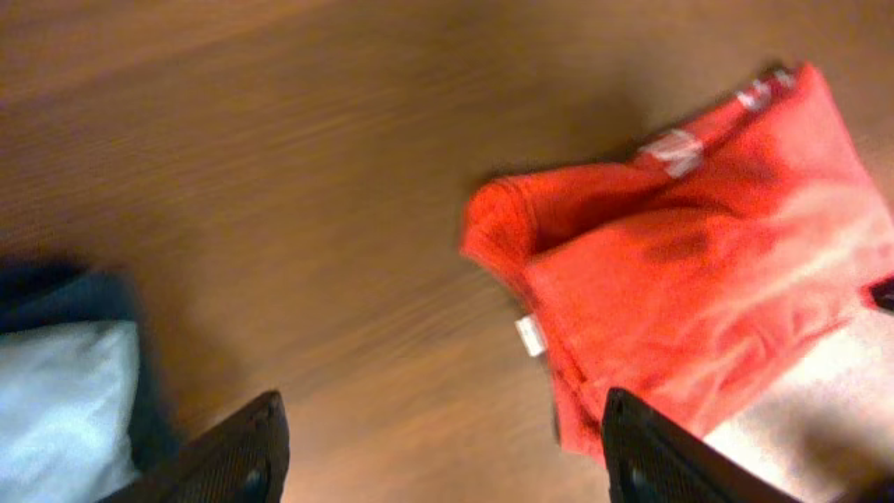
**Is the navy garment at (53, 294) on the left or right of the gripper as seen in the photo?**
left

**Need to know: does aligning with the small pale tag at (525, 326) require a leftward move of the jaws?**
no

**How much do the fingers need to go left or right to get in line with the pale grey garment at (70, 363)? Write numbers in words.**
left by two hundred fifteen millimetres

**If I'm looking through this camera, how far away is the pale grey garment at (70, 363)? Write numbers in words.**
two hundred fifty-five millimetres

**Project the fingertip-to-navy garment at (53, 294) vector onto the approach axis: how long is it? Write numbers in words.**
one hundred seventy-eight millimetres

